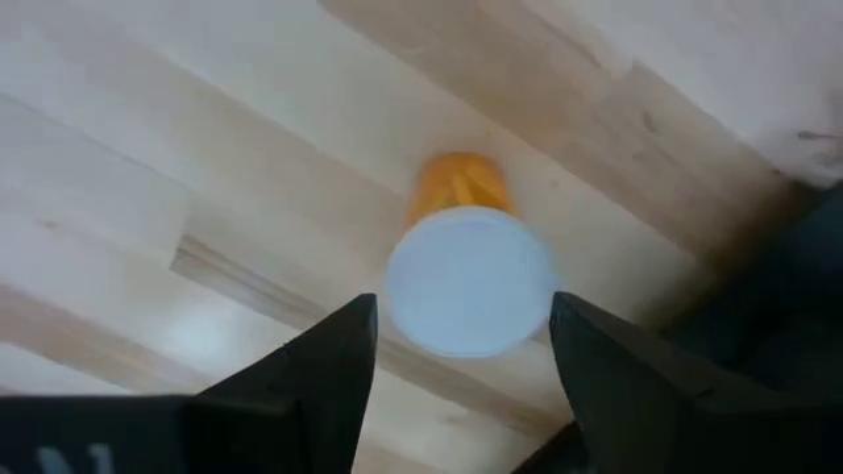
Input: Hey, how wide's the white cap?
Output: 4 cm.
